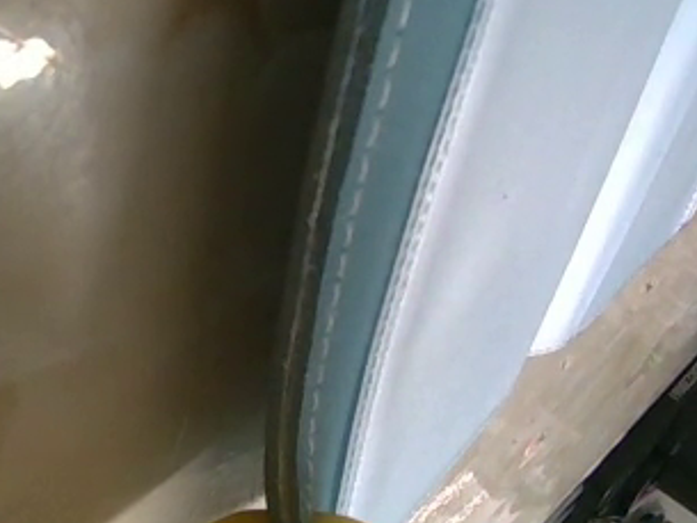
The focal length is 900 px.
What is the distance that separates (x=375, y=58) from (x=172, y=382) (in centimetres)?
4.2

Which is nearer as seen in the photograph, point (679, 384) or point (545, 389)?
point (545, 389)

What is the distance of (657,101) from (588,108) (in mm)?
31

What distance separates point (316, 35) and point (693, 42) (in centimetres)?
7.5

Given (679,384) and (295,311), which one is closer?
(295,311)

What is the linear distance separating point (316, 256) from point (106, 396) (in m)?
0.025

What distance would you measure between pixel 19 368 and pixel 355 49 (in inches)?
1.42

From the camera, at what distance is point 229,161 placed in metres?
0.077

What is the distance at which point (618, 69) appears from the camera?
0.107m

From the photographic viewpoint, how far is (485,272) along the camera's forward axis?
0.105 meters

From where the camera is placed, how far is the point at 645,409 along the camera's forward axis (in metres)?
0.440

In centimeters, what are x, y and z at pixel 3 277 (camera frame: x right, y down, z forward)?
(-2.5, 0.1, 6.3)

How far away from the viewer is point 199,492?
0.108 meters

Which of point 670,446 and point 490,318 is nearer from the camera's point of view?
point 490,318

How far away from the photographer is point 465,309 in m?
0.106

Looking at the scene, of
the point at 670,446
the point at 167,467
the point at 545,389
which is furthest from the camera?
the point at 670,446

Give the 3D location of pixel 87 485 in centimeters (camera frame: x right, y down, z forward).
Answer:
(-2.6, 2.2, 8.8)

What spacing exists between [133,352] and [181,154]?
0.81 inches

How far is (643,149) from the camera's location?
5.56 inches

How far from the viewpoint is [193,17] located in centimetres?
6.4

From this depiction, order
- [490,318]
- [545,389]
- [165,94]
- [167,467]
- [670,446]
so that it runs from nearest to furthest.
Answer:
1. [165,94]
2. [167,467]
3. [490,318]
4. [545,389]
5. [670,446]

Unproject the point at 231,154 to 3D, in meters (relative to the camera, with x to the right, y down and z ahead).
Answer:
(-0.010, -0.009, 0.076)

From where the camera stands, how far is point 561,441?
0.964 ft
